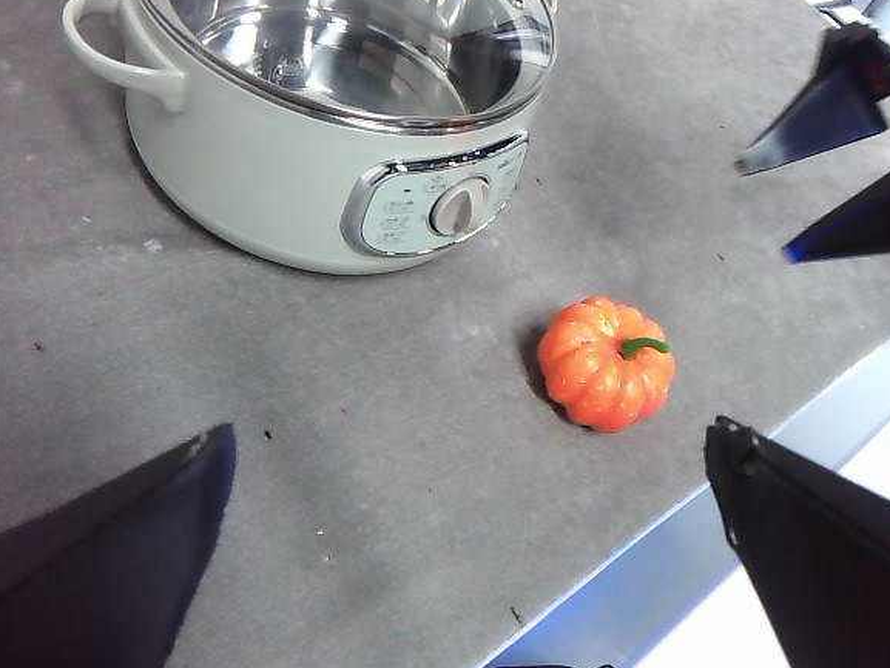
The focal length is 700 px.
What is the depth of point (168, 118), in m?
0.37
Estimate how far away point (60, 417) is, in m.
0.35
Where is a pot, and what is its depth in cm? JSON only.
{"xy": [333, 85], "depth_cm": 48.3}
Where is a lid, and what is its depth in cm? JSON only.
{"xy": [440, 45], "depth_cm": 49.4}
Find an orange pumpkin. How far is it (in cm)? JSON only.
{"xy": [605, 358], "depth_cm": 41.1}
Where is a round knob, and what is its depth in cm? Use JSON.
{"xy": [460, 207], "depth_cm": 39.3}
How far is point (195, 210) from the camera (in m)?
0.41
